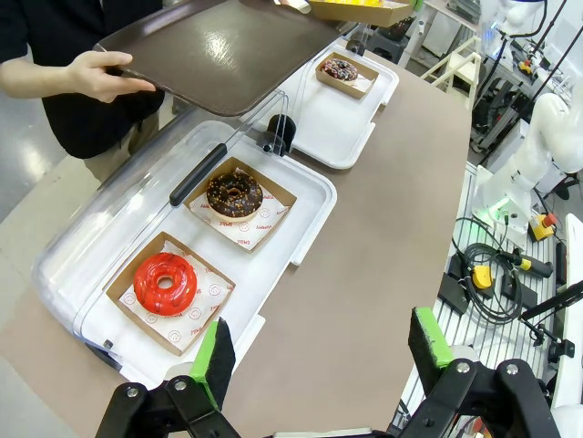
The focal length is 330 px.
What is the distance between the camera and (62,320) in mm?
260

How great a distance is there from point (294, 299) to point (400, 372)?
0.21 metres

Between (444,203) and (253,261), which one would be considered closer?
(253,261)

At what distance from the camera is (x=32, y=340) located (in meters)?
0.37

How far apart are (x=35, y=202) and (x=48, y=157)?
0.30 meters

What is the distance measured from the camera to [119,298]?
432 mm

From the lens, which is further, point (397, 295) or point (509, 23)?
point (509, 23)

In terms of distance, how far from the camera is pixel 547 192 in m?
1.79

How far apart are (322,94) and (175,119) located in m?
0.42

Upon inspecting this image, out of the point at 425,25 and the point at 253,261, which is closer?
the point at 253,261

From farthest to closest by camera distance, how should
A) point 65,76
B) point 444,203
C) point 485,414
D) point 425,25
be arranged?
point 425,25, point 444,203, point 65,76, point 485,414

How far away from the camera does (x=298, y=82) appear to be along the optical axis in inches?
29.29

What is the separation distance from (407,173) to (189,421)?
68.7 cm

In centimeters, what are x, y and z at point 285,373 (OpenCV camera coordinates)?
(-0.7, 21.5, 44.0)

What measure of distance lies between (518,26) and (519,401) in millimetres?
2117

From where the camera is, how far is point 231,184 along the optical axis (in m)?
0.54

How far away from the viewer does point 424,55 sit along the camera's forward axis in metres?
2.74

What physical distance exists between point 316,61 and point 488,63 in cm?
140.1

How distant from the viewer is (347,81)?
0.76m

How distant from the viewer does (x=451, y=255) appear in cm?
77.4

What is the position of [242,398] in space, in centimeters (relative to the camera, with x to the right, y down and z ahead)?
(-6.6, 24.2, 41.1)

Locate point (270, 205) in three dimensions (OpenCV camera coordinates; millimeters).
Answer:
(-35, -30, 563)

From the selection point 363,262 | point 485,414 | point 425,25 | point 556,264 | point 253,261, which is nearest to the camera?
point 485,414
